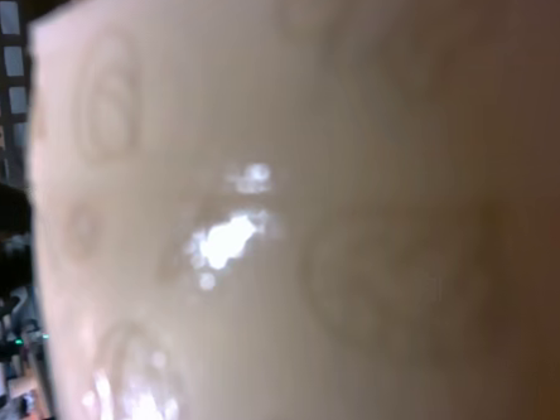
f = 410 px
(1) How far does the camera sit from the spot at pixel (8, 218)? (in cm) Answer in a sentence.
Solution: The spot at pixel (8, 218) has a depth from the camera of 15.0 centimetres.
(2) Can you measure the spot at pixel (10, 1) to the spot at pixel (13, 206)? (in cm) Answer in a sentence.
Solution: The real-world distance between the spot at pixel (10, 1) and the spot at pixel (13, 206) is approximately 26.6 centimetres.
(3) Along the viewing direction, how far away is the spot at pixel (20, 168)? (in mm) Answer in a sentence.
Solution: The distance between the lens and the spot at pixel (20, 168) is 388 millimetres.
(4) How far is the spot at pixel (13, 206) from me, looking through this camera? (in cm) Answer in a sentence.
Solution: The camera sees the spot at pixel (13, 206) at a depth of 15.2 centimetres.
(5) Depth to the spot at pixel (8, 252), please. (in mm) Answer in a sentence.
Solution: From the viewpoint of this photo, the spot at pixel (8, 252) is 162 millimetres away.
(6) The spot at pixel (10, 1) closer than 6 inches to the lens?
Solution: Nope
